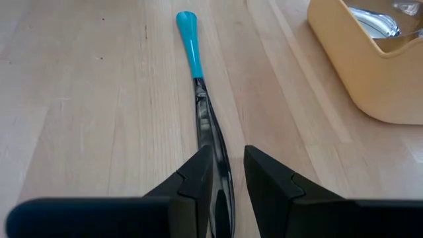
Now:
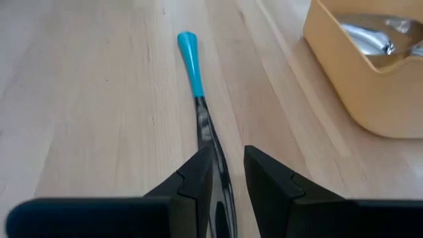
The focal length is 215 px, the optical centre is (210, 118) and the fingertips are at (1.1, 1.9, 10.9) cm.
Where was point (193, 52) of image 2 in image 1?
[192, 32]
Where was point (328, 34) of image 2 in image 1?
[333, 17]
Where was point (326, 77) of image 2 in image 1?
[329, 61]
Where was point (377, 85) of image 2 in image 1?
[382, 68]
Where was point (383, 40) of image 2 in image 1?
[389, 24]
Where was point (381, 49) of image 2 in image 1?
[387, 33]
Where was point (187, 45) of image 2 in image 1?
[186, 25]
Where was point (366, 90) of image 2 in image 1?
[370, 74]
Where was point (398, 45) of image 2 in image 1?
[405, 28]
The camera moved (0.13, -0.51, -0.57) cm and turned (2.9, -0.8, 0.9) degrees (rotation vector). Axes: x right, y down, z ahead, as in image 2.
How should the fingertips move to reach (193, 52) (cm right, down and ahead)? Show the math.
In image 1: (192, 32)
Lens distortion: small
Corrected for the turn = (192, 32) rotated by (-2.9, 0.8, -0.9) degrees = (194, 45)
Shift in y = 45 − 52 = -7 px, too small to triangulate
Depth ≈ 22.0 cm
Right of the camera = (x − centre x) × depth / focal length = (193 − 210) × 22.0 / 215 = -1.7 cm
Down from the camera = (y − centre y) × depth / focal length = (52 − 118) × 22.0 / 215 = -6.8 cm
Offset = (right, down, depth) − fingertips = (-1.7, -6.8, 22.0) − (1.1, 1.9, 10.9) = (-2.8, -8.7, 11.1) cm
Between the fingers? no
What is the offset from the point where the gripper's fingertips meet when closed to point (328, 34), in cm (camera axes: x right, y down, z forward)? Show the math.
In image 1: (333, 17)
Lens distortion: small
Corrected for the turn = (333, 17) rotated by (-2.9, 0.8, -0.9) degrees = (333, 27)
Shift in y = 27 − 34 = -7 px, too small to triangulate
Depth ≈ 22.2 cm
Right of the camera = (x − centre x) × depth / focal length = (328 − 210) × 22.2 / 215 = 12.2 cm
Down from the camera = (y − centre y) × depth / focal length = (34 − 118) × 22.2 / 215 = -8.7 cm
Offset = (right, down, depth) − fingertips = (12.2, -8.7, 22.2) − (1.1, 1.9, 10.9) = (11.1, -10.6, 11.3) cm
Between the fingers? no
